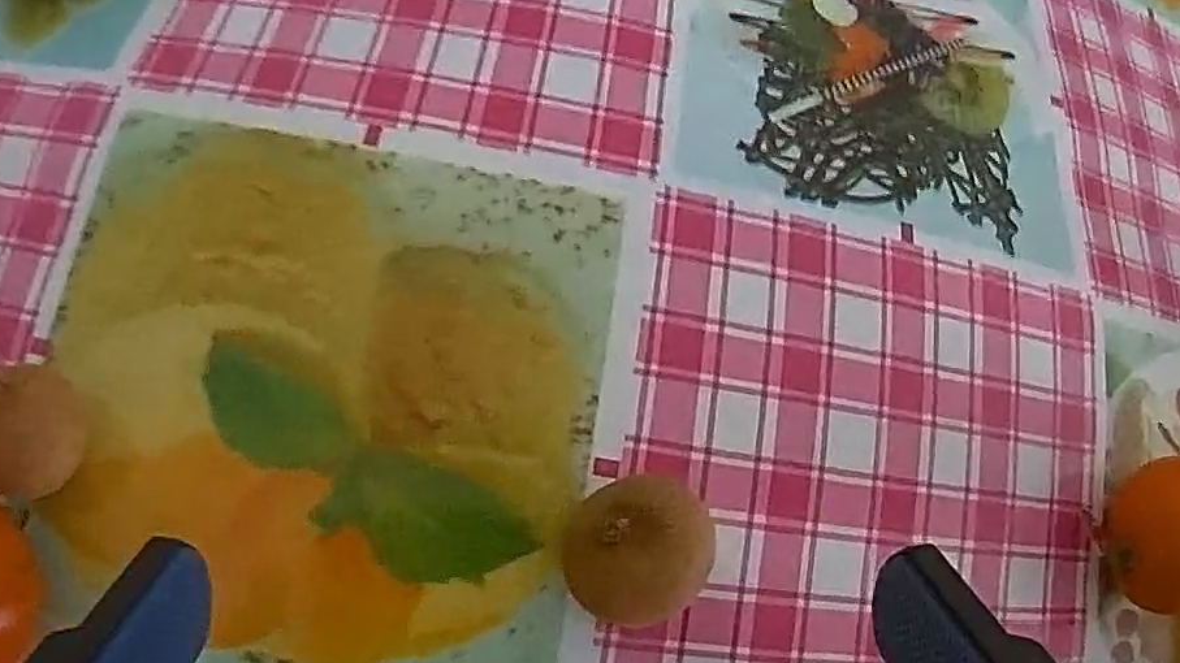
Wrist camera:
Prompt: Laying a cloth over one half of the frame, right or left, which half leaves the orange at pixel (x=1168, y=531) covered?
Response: right

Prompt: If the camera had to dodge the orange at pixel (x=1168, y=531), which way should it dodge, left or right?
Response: left

